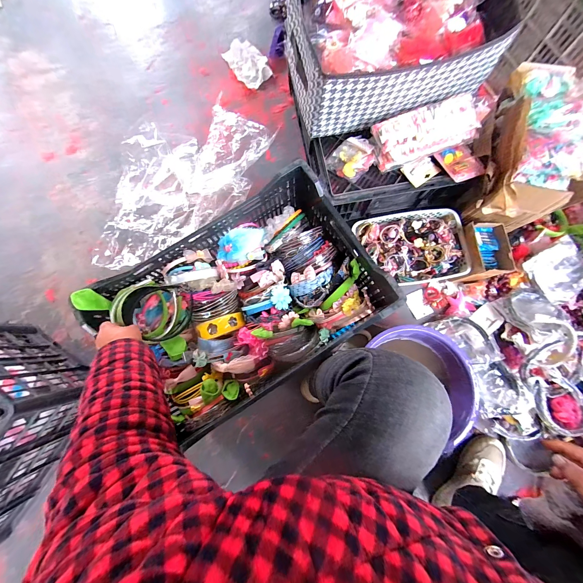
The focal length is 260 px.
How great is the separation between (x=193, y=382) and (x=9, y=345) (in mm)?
511

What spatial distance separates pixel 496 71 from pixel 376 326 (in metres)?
0.954

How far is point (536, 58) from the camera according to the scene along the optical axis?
0.769m

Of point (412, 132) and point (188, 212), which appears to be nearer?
point (412, 132)

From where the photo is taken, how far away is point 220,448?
726mm

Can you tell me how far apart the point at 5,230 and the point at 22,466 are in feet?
2.386

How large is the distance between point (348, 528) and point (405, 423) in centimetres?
12.3

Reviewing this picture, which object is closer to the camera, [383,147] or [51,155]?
[383,147]

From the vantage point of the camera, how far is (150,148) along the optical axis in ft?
2.572

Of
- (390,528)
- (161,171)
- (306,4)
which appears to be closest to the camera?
(390,528)

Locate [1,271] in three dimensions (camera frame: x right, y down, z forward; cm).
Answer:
(-93.8, -6.6, 84.0)

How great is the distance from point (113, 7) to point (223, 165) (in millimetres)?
935

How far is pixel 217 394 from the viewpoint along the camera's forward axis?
59.1cm

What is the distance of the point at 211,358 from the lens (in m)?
0.611

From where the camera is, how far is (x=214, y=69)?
0.948 metres

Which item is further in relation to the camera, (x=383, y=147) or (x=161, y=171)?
(x=161, y=171)

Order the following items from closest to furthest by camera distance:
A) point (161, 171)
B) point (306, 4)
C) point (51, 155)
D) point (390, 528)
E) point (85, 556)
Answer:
1. point (85, 556)
2. point (390, 528)
3. point (306, 4)
4. point (161, 171)
5. point (51, 155)

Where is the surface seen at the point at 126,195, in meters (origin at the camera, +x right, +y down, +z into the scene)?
(-0.516, -0.300, 0.813)

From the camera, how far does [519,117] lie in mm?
544

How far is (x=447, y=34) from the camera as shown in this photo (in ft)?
1.717

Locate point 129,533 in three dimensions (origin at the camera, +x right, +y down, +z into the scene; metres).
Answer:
(-0.098, 0.147, 0.158)

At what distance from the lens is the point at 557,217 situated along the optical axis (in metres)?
0.759

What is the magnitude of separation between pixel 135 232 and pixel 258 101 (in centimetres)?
62.5
